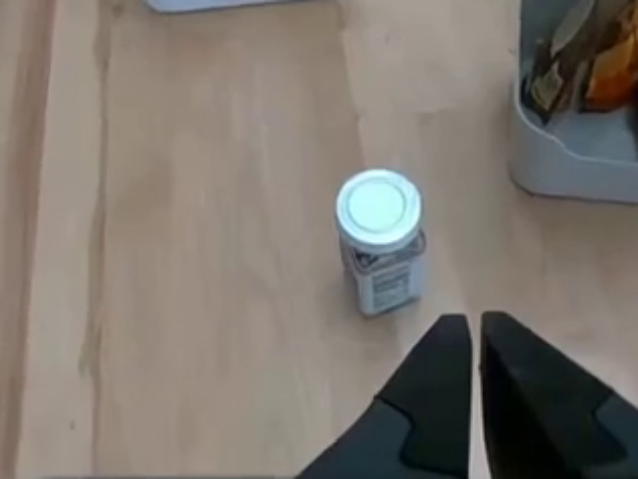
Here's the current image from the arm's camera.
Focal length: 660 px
Q1. How far does the camera sit from the point at (247, 195)? Tell me briefly.
A1. About 47.6 cm from the camera.

Q2. From this vantage point, how far off is the point at (99, 389)? Tell me briefly.
A2. About 42.6 cm from the camera.

Q3. farther from camera: the point at (186, 106) or the point at (309, 281)? Tell me briefly.
A3. The point at (186, 106), it's more distant.

Q4. Which of the two, the point at (427, 364) or the point at (392, 350), is further from the camera? Tell me briefly.
A4. It would be the point at (392, 350).

Q5. Does the point at (418, 85) fall at a range of less than 90 cm from the camera?
A5. Yes

Q6. What is the distance between the point at (392, 350) and the point at (247, 195), measured point to point? Tell me briefly.
A6. I'd say 15.4 cm.

Q7. Measure how far the point at (427, 364) and the point at (186, 106) are from each other. Tell me briefly.
A7. I get 46.6 cm.

